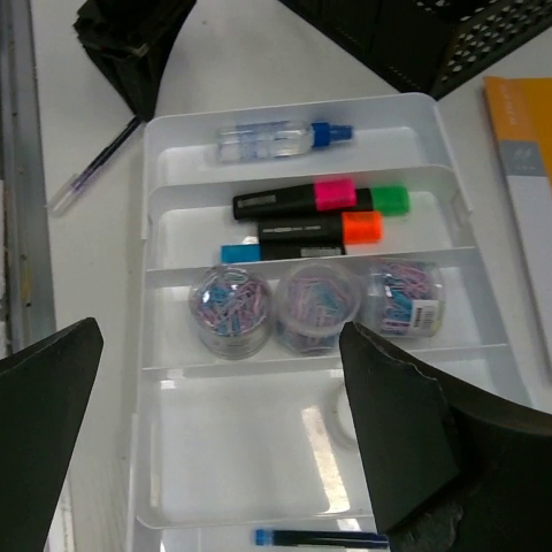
At full length, the bottle at 282,138 measures close to 129 mm.
From the image, the width of the bottle at 282,138 is estimated at 33 mm.
A straight line from the pen at 70,192 to the bottle at 282,138 would be 213 mm long.
